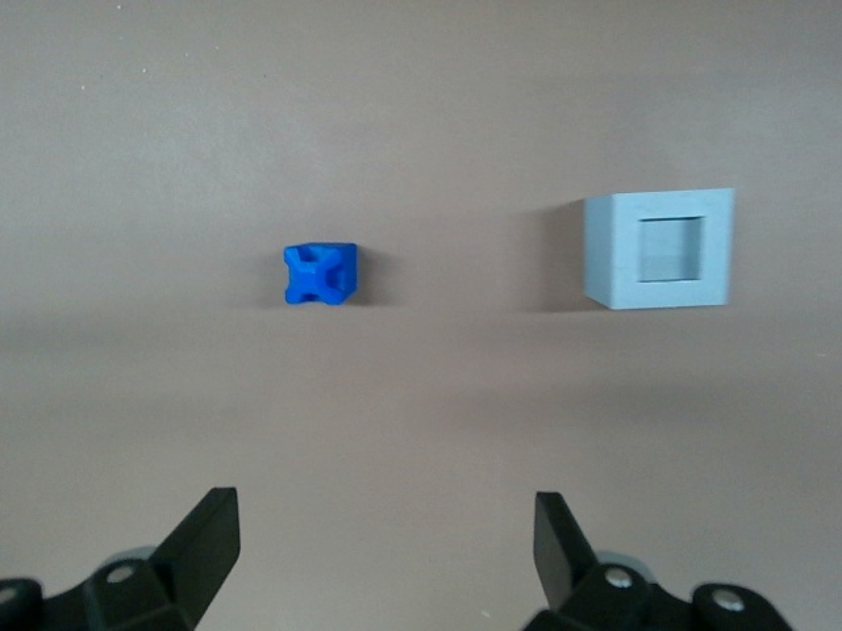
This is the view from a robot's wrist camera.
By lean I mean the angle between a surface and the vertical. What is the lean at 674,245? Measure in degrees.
86
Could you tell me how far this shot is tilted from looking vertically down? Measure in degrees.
10
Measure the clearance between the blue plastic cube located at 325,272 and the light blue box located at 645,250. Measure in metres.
0.203
